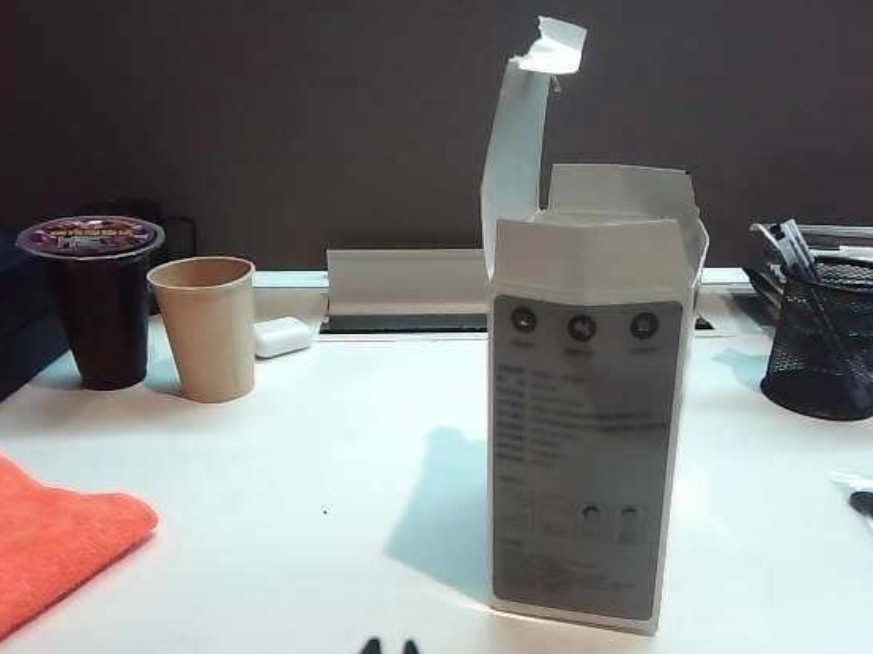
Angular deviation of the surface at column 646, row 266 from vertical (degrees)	1
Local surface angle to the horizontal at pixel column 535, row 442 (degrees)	88
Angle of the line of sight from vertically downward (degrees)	68
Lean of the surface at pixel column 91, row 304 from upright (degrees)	16
